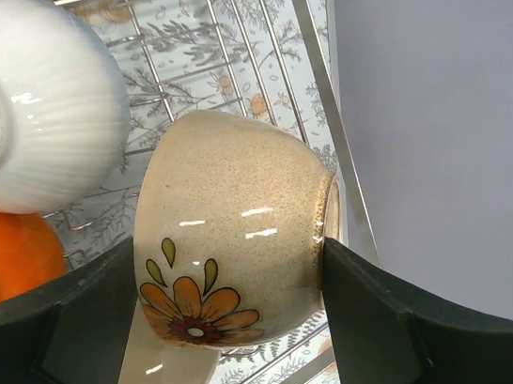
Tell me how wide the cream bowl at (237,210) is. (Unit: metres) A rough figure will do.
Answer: around 0.07 m
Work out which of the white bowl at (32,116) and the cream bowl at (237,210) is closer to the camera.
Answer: the cream bowl
